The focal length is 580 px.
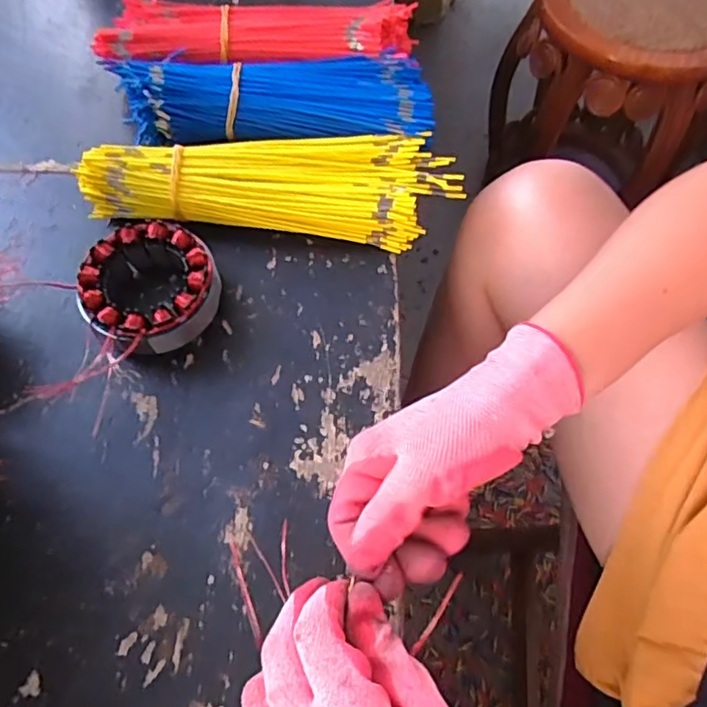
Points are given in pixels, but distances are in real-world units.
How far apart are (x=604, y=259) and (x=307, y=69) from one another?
0.292m

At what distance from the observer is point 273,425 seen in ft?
1.212

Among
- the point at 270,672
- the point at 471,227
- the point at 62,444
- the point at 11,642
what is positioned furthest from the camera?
the point at 471,227

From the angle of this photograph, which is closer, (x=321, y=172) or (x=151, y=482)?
(x=151, y=482)

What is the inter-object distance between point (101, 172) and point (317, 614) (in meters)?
0.330

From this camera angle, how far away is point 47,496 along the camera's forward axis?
35.4 cm

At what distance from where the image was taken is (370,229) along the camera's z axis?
16.65 inches

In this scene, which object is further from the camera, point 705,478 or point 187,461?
point 705,478

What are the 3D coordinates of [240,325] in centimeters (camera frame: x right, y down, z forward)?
(-7.8, -2.0, 40.4)

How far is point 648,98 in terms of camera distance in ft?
2.705

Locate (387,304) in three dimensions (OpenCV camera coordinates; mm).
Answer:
(24, -34, 408)

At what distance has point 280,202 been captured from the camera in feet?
1.375

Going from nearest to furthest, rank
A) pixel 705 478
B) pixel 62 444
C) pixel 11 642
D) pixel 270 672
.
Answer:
pixel 270 672, pixel 11 642, pixel 62 444, pixel 705 478

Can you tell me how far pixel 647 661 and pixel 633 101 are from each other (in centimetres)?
75.2

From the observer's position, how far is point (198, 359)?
1.292 ft

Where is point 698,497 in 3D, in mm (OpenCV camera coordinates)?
(241, 101, 407)

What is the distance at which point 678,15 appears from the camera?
2.823ft

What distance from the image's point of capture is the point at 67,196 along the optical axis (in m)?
0.449

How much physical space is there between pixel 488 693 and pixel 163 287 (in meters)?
0.699

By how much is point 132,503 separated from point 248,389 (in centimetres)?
9.7

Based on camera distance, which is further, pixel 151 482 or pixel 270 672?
pixel 151 482

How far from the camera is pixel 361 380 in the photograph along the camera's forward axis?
1.254 feet

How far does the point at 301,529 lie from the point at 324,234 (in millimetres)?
208
